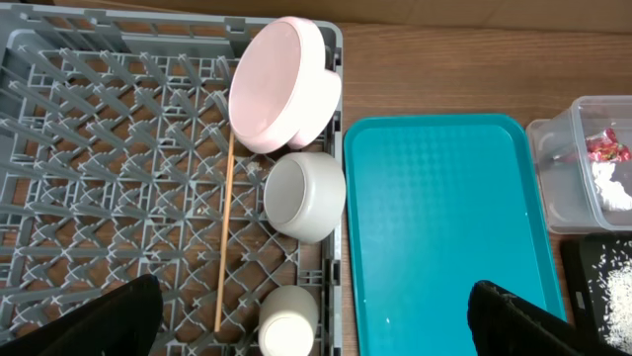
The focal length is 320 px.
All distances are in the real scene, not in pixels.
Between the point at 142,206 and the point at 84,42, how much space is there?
26.5 centimetres

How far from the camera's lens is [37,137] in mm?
453

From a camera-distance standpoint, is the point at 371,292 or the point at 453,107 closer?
the point at 371,292

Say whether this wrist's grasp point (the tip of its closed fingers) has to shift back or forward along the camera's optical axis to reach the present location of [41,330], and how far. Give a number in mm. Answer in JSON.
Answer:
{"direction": "back", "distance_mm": 34}

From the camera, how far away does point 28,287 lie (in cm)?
41.9

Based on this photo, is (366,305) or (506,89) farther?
(506,89)

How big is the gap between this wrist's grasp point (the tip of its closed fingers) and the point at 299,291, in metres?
0.324

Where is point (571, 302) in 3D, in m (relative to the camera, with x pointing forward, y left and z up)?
(0.472, -0.378, -0.183)

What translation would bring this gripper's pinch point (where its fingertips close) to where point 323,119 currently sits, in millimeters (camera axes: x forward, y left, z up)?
(296, -8, 107)

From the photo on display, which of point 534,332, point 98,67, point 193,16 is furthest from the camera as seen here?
point 98,67

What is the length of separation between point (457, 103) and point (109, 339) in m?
0.580

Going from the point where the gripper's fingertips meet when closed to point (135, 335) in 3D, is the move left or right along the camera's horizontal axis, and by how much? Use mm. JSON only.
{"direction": "left", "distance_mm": 46}

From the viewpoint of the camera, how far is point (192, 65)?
1.596ft

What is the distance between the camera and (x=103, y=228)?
448mm

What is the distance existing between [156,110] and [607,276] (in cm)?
73.4

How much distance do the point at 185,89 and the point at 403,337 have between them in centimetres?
49.9

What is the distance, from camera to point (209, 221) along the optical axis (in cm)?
46.5

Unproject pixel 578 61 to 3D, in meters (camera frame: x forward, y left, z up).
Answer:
(0.584, -0.480, 0.216)

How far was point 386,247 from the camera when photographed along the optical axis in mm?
482

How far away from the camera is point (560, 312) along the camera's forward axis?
0.461 meters

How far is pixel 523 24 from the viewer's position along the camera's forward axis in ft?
1.890

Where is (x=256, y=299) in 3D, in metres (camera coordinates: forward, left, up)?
(0.438, 0.084, -0.164)

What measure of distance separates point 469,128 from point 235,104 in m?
0.378

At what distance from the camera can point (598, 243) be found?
497 millimetres

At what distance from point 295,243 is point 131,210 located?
0.236 m

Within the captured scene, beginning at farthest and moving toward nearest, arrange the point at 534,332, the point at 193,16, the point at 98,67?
the point at 98,67, the point at 193,16, the point at 534,332

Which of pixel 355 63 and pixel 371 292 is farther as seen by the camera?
pixel 355 63
